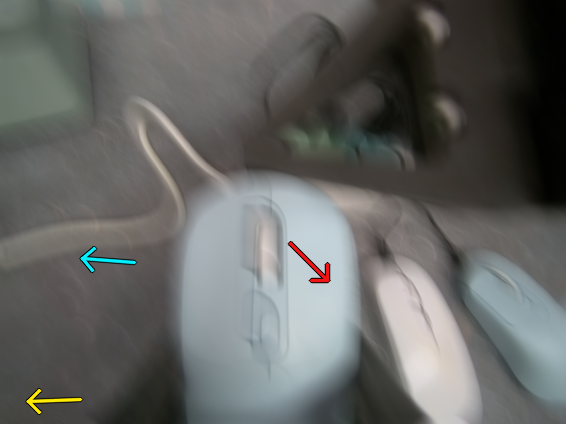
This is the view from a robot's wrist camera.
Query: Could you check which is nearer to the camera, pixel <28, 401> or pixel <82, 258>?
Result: pixel <28, 401>
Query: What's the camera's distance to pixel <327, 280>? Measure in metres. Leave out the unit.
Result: 0.073
